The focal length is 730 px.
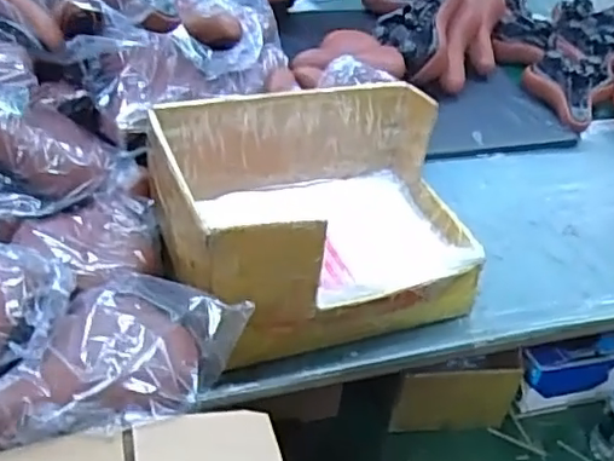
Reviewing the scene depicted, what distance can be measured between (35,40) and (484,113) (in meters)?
0.874

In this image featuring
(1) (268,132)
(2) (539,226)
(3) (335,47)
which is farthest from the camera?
(3) (335,47)

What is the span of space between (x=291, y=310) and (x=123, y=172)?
0.320 metres

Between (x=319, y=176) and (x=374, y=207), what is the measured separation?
101 millimetres

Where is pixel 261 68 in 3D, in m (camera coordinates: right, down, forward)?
(-0.083, -0.296, 1.326)

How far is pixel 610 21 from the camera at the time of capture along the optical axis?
181.2 centimetres

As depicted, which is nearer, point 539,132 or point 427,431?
point 539,132

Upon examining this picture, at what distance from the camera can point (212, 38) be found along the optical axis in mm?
1238

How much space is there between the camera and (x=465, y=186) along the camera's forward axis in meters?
1.294

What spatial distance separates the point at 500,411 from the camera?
5.633ft

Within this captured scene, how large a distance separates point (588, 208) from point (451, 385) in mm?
560

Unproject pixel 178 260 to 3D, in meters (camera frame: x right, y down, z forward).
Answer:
(-0.156, 0.037, 0.884)

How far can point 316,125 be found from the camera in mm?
1108

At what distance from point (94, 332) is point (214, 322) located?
12.7cm

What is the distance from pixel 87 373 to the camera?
0.751 metres

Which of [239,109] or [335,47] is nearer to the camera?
[239,109]

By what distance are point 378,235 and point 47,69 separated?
0.577 m

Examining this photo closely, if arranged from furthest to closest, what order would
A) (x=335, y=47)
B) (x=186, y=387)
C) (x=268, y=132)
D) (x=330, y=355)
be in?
(x=335, y=47) > (x=268, y=132) > (x=330, y=355) > (x=186, y=387)

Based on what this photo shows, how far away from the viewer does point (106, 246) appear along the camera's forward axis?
0.930 m

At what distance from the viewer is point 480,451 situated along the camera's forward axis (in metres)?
1.689

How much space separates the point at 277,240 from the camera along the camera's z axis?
2.680ft

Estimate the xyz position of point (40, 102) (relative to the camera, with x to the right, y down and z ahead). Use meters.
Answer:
(-0.416, -0.200, 1.132)

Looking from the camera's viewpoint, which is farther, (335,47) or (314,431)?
(314,431)
